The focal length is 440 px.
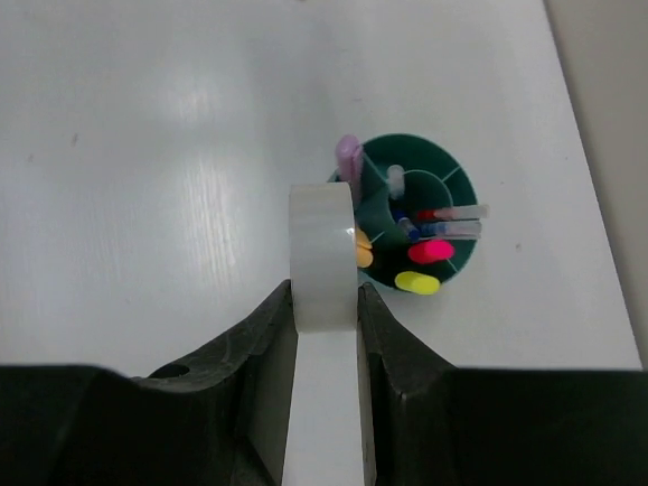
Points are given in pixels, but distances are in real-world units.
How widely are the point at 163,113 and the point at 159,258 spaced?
0.487 ft

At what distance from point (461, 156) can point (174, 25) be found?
35.8 cm

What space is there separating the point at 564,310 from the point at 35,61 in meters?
0.64

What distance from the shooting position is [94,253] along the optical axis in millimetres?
418

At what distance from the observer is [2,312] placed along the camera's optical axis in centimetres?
39.4

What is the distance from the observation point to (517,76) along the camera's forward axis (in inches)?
22.53

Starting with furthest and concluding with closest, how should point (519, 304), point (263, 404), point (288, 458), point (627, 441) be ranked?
point (519, 304), point (288, 458), point (263, 404), point (627, 441)

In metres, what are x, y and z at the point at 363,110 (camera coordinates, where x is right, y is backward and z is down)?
(0.046, -0.508, -0.155)

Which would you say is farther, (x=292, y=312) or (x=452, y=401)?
(x=292, y=312)

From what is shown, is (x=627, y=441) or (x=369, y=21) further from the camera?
(x=369, y=21)

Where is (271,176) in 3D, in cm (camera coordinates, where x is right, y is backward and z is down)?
(-5.6, -47.0, -7.1)

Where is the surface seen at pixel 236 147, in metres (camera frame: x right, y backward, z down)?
(-0.092, -0.465, -0.101)

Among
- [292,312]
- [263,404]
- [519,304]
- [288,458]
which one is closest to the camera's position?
[263,404]

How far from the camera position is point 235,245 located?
1.476ft

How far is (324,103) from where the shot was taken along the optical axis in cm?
49.7

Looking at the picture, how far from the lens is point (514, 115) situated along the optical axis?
1.839 feet

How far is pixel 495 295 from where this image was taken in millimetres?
514

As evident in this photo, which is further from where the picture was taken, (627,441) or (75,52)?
(75,52)

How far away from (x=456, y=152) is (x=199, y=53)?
0.32 meters

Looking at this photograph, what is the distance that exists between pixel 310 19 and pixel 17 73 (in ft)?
1.00

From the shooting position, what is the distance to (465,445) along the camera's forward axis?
0.102ft

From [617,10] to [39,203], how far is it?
67.4 cm

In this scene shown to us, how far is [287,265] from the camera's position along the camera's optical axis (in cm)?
45.9
